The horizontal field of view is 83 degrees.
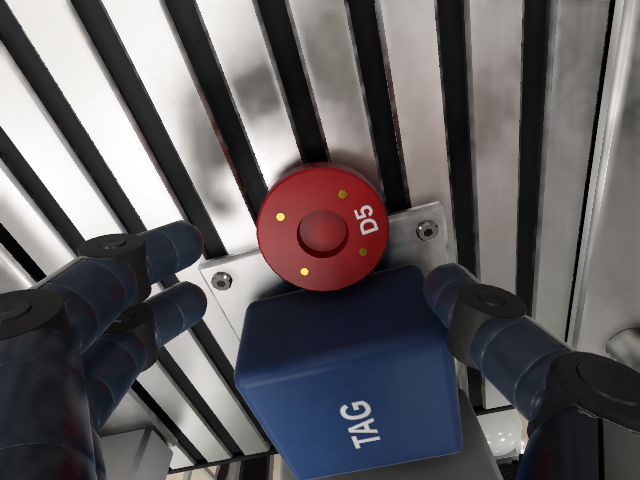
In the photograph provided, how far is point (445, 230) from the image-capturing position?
169mm

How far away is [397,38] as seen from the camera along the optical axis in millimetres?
131

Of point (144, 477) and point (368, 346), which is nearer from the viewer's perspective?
point (368, 346)

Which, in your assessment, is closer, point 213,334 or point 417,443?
point 417,443

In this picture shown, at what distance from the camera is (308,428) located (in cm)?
16.2

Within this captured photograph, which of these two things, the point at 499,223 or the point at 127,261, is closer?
the point at 127,261

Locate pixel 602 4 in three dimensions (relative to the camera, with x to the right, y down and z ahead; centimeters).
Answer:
(9.9, -8.3, 12.8)

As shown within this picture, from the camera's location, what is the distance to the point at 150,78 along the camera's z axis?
134 millimetres

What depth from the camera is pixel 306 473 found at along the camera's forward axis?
0.601 feet

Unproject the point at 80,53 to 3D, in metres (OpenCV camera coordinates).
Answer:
(-0.085, -0.066, 0.129)

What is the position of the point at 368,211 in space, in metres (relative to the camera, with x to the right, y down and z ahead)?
(0.020, -0.012, 0.148)

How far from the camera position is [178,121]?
0.469 feet

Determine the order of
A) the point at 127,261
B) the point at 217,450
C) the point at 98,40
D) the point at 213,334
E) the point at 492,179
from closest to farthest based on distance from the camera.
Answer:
1. the point at 127,261
2. the point at 98,40
3. the point at 492,179
4. the point at 213,334
5. the point at 217,450

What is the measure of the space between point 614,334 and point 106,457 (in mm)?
311

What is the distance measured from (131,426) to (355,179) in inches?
8.83

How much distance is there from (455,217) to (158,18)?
0.147 meters

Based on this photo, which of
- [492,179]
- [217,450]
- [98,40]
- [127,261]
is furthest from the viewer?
[217,450]

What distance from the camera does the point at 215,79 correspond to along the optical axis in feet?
0.457

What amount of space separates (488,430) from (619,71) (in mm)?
1533

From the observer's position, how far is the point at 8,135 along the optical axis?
14.3 cm

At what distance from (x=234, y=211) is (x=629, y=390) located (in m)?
0.143

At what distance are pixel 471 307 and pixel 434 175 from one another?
0.077m

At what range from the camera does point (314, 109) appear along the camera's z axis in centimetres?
14.4
